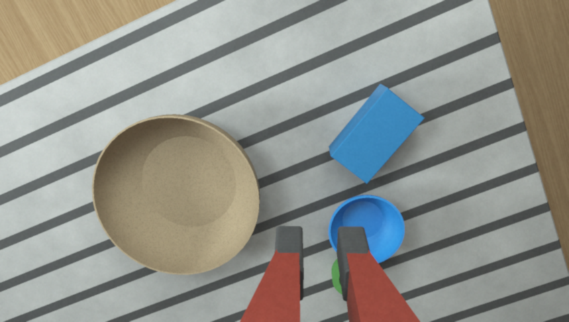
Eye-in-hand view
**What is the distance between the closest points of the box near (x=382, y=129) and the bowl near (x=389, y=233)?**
15 mm

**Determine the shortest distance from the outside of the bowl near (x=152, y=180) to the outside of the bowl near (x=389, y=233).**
77 mm

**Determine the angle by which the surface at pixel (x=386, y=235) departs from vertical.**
33 degrees

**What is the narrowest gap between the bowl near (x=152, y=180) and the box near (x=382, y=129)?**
77 mm

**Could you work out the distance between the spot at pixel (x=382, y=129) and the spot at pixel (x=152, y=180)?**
260 mm

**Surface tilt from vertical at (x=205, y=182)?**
90 degrees

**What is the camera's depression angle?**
74 degrees

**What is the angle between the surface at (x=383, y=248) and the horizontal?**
64 degrees

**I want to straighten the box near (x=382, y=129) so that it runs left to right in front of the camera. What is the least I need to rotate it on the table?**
53 degrees

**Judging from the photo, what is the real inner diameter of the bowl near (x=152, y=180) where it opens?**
168 mm

